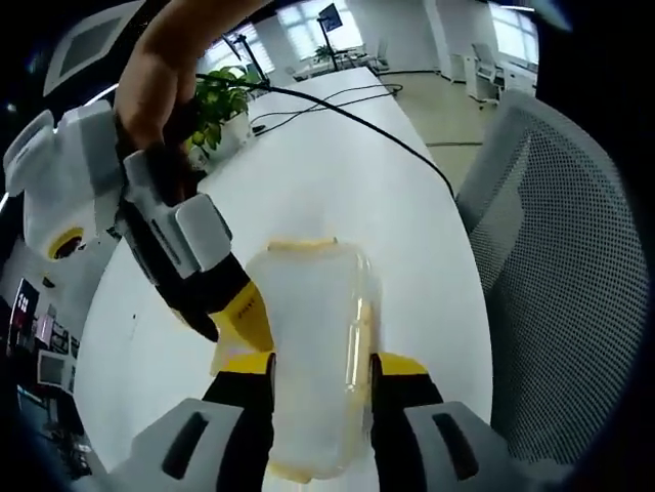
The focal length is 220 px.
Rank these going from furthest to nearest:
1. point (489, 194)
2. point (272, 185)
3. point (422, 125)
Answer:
point (422, 125)
point (272, 185)
point (489, 194)

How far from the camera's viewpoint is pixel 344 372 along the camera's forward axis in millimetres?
174

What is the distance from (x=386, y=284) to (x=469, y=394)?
140 mm

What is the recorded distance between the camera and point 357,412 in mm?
149

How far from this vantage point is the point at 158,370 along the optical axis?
0.226m

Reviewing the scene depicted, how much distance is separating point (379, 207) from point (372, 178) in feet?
0.218

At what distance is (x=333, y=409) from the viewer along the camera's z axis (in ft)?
0.511

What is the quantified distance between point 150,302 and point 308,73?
3.204 meters

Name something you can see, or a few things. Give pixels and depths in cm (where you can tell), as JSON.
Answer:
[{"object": "white tabletop", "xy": [338, 174], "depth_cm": 34.6}, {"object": "clear plastic container", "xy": [312, 349]}, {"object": "mesh-backed office chair", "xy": [558, 277]}, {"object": "yellow latch", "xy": [302, 245], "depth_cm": 27.6}, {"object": "potted plant", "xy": [220, 97], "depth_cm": 45.0}, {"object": "black cable", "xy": [350, 116]}]

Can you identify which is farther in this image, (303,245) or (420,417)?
(303,245)

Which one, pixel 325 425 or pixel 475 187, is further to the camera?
pixel 475 187

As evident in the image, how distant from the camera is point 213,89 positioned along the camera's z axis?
0.421 meters

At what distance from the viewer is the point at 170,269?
12.8cm

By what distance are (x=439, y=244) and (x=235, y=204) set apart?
36.2cm

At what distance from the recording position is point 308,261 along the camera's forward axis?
0.259 metres

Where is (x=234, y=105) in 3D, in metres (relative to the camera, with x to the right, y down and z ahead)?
(-0.273, -0.456, 0.512)

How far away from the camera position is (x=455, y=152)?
5.029ft

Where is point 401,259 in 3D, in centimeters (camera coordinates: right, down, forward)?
(8.4, 0.7, 22.2)
